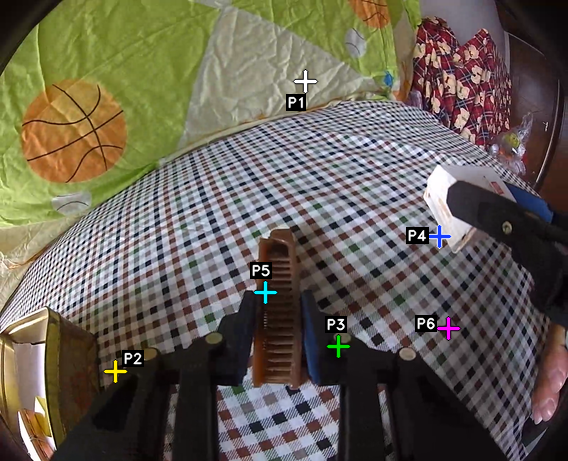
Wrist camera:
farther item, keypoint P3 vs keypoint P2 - keypoint P2
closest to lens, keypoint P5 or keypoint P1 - keypoint P5
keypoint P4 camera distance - 14.1 centimetres
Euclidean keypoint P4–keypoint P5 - 14.3 centimetres
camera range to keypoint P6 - 9.7 centimetres
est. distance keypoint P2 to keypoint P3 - 15.4 centimetres
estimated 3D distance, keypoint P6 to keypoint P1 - 37.4 centimetres
